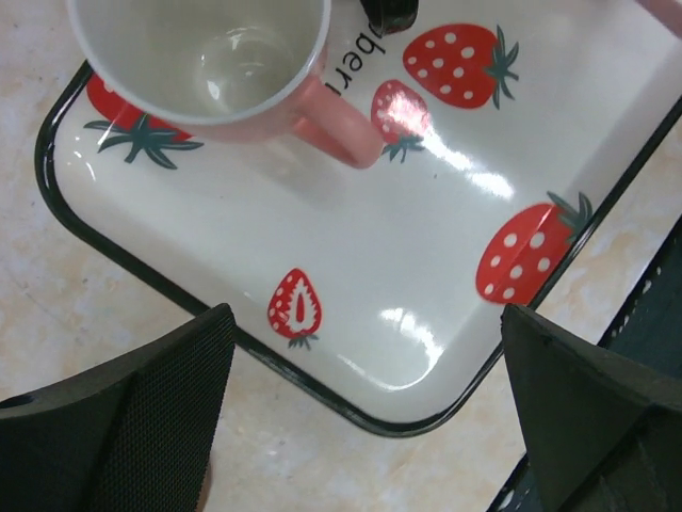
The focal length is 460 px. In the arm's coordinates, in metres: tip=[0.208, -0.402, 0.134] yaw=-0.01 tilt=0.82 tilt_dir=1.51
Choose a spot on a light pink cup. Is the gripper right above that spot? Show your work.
Light pink cup: at (214, 63)
Spot straight below the gripper: (355, 280)
Offset right in the image: about -0.076 m
Offset up in the image: about 0.117 m
Image right, in the arm's axes = (cos(yaw), sin(yaw)) = (cos(-0.01), sin(-0.01)) = (1.000, -0.010)
Image up, in the arm's axes = (-sin(yaw), cos(yaw)) = (0.010, 1.000)
Move = offset right * image right + offset up * image up = -0.076 * (1.000, -0.010) + 0.117 * (0.010, 1.000) = (-0.075, 0.118) m
New position = tip + move = (0.208, -0.402) + (-0.075, 0.118) = (0.133, -0.284) m
Length of the move = sqrt((-0.075)^2 + 0.118^2) = 0.140 m
Lined up (within 0.02 m)? 0.140 >= 0.02, so no
